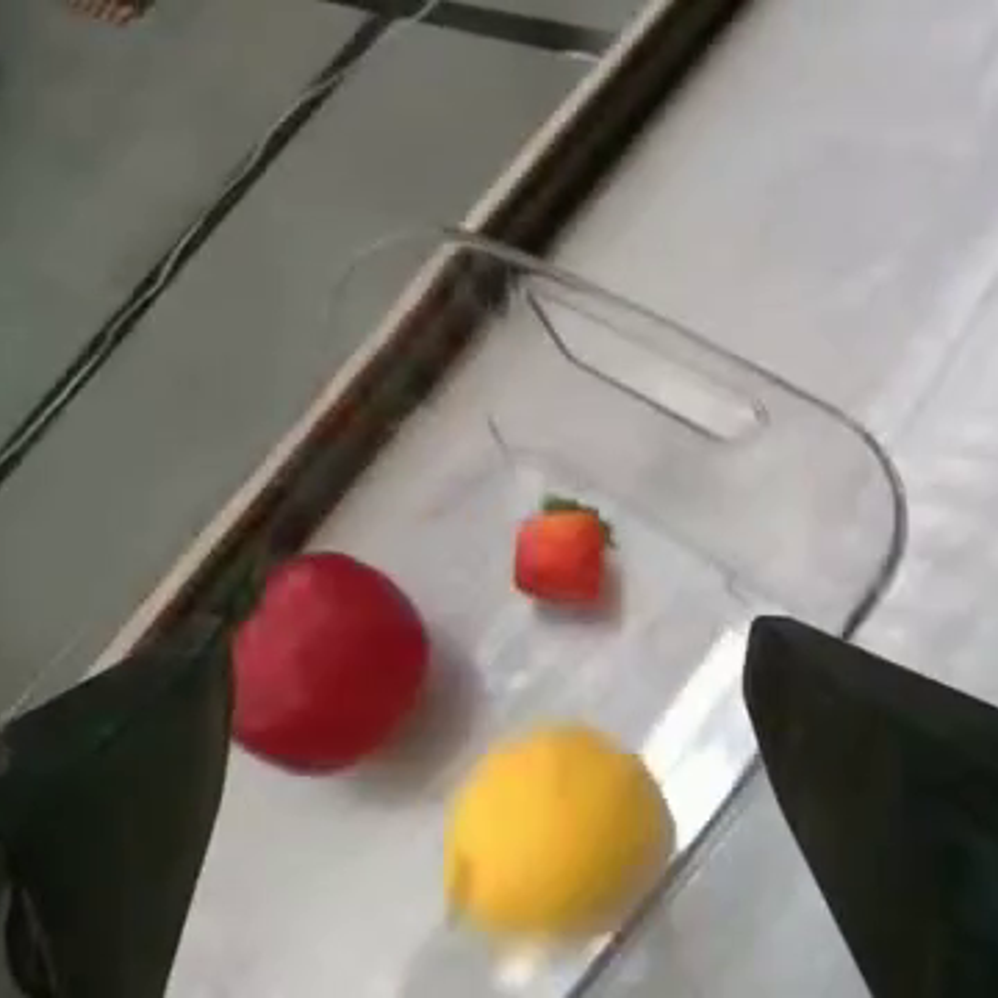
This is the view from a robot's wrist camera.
| the strawberry at (x=558, y=550) - width (cm) | 3.3 |
| distance from camera to the strawberry at (x=558, y=550) (cm) | 30.7 |
| more remote of the red fruit at (x=331, y=658) and the yellow fruit at (x=558, y=827) | red fruit |
